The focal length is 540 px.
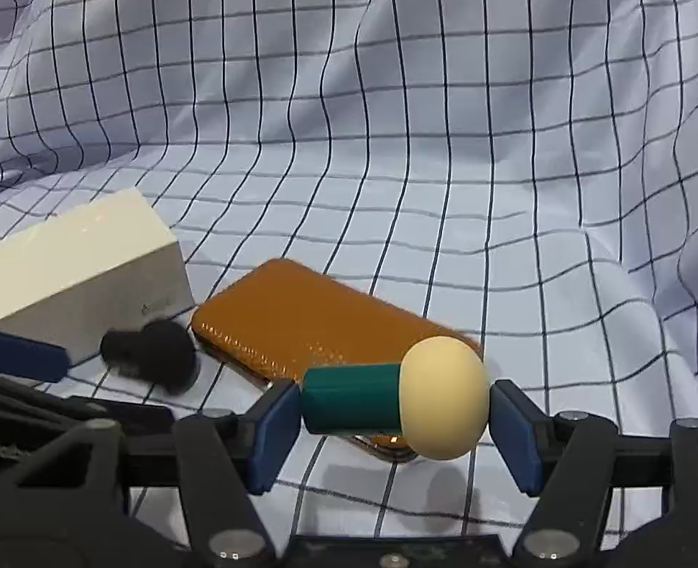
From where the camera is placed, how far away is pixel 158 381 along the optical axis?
0.28 m

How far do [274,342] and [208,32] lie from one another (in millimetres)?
319

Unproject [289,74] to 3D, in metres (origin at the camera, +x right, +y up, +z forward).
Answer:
(-0.055, 0.184, 0.449)

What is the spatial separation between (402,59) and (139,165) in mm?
275

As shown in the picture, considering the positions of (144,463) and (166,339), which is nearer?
(144,463)

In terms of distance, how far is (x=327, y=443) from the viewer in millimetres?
242

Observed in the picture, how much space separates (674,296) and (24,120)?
58.0 centimetres

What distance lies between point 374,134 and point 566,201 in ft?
0.56

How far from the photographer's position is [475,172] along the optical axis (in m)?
0.42

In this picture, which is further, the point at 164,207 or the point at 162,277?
the point at 164,207

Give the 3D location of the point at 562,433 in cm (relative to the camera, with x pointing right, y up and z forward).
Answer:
(4.1, -3.0, 9.6)

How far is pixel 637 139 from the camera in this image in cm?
33.1

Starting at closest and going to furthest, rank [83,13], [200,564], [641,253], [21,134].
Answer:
[200,564]
[641,253]
[83,13]
[21,134]

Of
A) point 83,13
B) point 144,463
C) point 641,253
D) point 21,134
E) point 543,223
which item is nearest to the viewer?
point 144,463

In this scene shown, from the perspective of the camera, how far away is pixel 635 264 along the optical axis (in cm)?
31.6

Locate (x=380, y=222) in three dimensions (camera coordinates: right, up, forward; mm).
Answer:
(23, 45, 398)

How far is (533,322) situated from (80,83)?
0.45 metres

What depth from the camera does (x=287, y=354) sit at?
0.891 ft

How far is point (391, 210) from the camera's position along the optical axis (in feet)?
1.34

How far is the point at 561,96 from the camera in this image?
368mm

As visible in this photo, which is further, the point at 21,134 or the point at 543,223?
the point at 21,134

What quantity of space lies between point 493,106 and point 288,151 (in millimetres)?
187

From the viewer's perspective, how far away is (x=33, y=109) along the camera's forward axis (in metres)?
0.45
